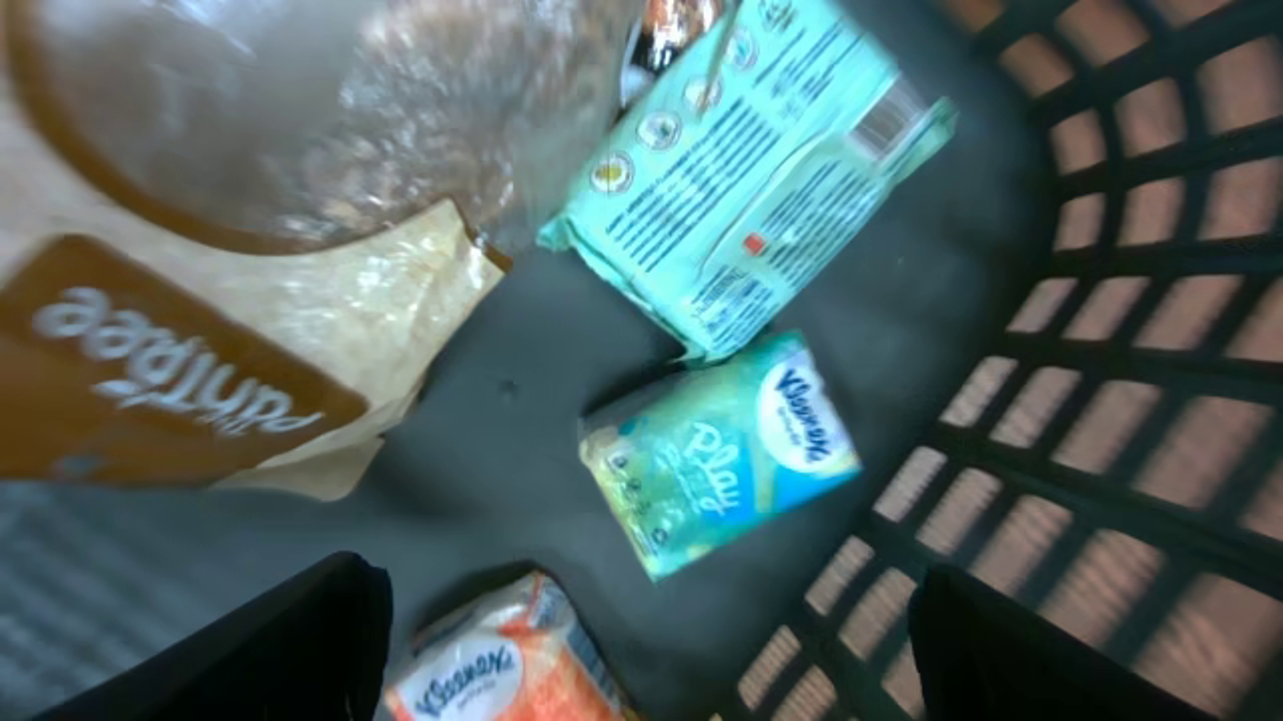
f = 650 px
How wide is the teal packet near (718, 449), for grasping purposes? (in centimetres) 5.0
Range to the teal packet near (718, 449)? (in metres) 0.187
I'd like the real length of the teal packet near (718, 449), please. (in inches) 2.8
